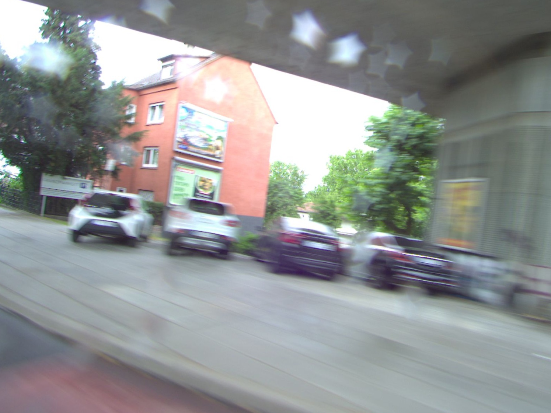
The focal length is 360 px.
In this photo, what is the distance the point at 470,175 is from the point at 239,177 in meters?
18.9

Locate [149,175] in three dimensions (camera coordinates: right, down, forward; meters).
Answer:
(-8.27, -1.96, 24.40)

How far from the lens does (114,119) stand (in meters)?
19.0

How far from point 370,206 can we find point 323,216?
43.6 ft

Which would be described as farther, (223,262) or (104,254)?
(223,262)

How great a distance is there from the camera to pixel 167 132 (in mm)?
23308

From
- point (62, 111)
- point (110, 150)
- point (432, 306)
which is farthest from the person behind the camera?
point (110, 150)

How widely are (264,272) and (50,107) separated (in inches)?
565

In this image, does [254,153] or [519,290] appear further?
[254,153]

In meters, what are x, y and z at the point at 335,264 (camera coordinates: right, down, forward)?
(1.40, 1.32, 8.41)

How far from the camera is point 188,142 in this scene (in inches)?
925

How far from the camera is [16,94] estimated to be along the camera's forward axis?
17.3 meters

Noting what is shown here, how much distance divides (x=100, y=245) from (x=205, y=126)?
15.6 metres

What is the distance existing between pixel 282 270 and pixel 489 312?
505cm

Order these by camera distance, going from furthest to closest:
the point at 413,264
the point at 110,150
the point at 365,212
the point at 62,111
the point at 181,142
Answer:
1. the point at 181,142
2. the point at 365,212
3. the point at 110,150
4. the point at 62,111
5. the point at 413,264

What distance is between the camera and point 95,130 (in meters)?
19.0

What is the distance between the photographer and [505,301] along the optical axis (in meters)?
8.22

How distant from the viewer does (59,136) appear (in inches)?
713

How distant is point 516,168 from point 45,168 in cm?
1966

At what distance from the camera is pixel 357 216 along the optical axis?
22654 millimetres

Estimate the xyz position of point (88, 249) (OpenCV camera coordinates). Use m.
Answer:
(-4.60, 1.04, 9.19)

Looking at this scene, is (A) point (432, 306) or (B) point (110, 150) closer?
(A) point (432, 306)

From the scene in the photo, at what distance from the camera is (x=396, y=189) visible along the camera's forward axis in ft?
67.4
